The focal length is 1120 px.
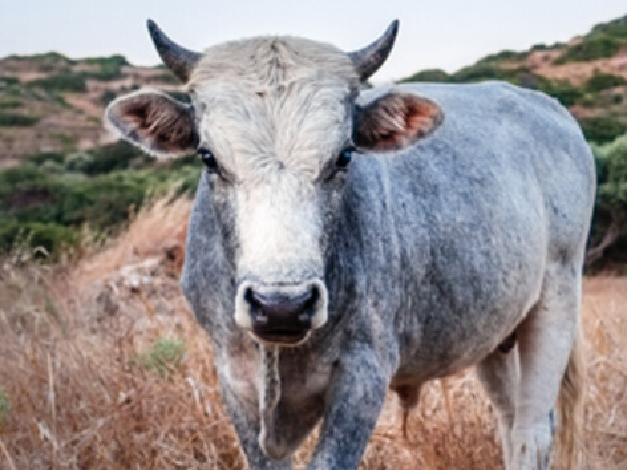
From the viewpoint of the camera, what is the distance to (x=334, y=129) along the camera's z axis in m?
3.25

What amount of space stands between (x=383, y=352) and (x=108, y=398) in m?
2.36

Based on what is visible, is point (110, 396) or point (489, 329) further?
point (110, 396)

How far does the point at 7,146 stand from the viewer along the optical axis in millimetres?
34443

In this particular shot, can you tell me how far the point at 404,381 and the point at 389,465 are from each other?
1.21 meters

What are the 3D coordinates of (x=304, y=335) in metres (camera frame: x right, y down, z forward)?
(-0.02, 0.26, 2.97)

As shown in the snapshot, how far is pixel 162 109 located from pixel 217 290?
0.58 metres

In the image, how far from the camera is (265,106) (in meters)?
3.24

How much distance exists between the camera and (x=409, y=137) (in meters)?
3.64

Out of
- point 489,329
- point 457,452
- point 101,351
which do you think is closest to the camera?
point 489,329

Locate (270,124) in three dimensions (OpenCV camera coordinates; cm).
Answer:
(-12, -31, 321)

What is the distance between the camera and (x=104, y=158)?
29953 millimetres

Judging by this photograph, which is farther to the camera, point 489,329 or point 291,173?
point 489,329

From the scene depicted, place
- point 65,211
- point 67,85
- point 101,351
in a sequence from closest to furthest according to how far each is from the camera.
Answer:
point 101,351 → point 65,211 → point 67,85

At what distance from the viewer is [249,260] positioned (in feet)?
9.73

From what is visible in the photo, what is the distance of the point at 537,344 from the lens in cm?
510

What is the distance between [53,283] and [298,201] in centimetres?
796

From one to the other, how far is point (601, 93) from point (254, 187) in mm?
35304

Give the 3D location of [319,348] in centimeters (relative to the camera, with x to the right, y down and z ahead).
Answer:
(2, 35, 348)

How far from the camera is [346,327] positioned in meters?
3.52

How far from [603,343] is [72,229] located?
30.9 ft

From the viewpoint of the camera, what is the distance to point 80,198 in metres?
20.2

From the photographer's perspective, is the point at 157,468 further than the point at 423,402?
No
